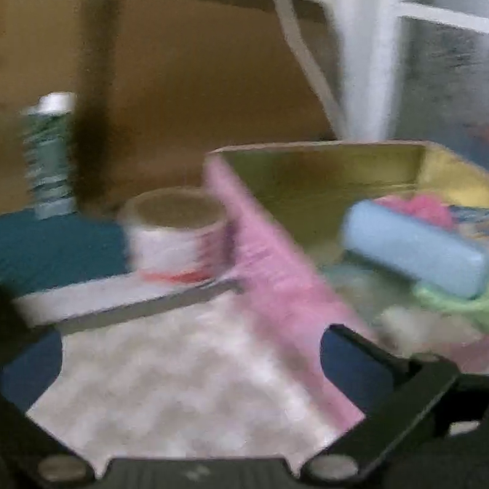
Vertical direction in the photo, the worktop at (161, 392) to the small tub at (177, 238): up.
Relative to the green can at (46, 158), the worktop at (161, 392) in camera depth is closer.
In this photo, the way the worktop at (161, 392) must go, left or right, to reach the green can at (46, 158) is left.
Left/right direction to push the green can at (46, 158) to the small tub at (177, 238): right.
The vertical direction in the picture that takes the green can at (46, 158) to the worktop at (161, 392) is down.
